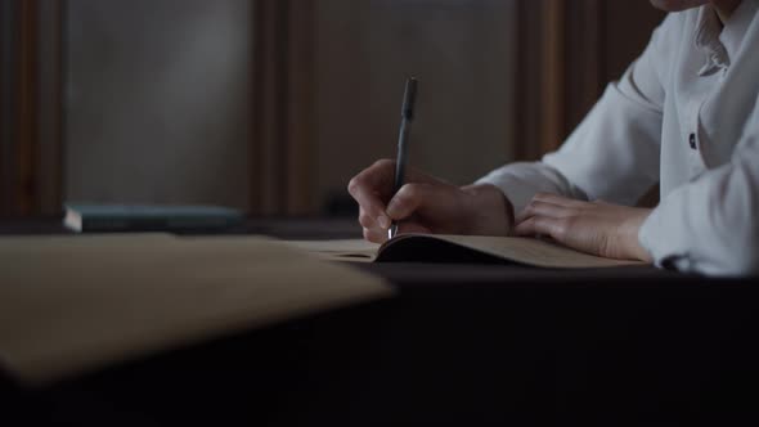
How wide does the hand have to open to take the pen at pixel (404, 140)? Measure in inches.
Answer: roughly 0.4 inches
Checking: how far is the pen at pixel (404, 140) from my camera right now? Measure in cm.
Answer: roughly 102.3 centimetres
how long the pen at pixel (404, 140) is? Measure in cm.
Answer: roughly 14.0 centimetres
